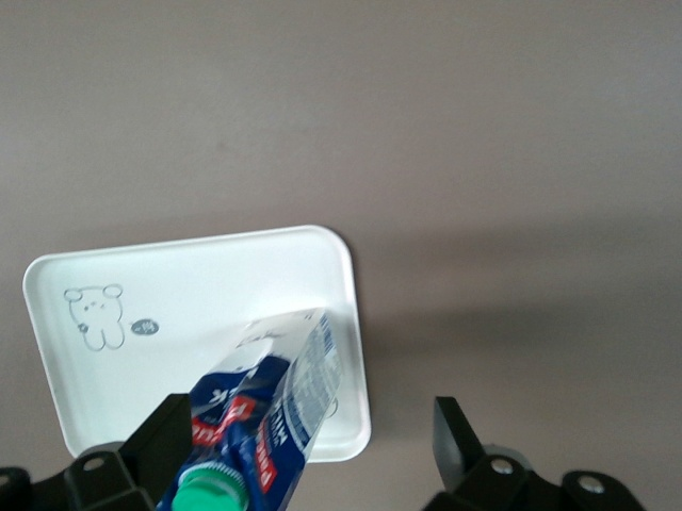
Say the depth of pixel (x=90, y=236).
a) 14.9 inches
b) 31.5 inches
a)
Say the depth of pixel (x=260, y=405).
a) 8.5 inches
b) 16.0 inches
a)
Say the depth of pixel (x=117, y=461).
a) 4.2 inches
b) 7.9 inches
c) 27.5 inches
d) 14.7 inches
a)
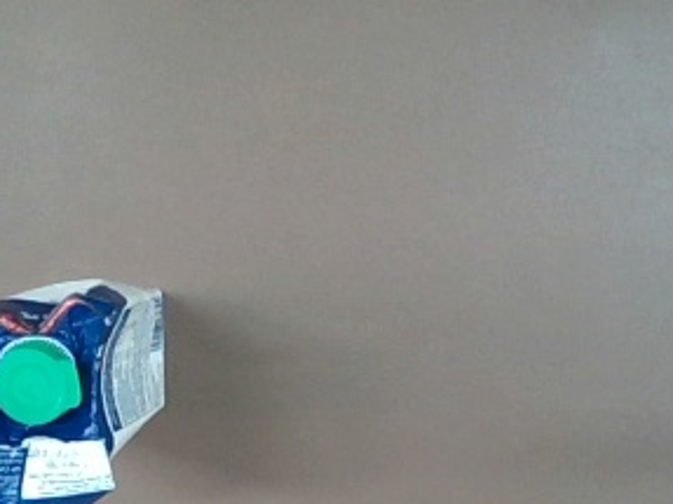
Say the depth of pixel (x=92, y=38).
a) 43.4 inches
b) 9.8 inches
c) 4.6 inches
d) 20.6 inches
d)
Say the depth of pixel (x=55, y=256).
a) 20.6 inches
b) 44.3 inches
a)
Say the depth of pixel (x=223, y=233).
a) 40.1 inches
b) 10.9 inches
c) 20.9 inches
c)
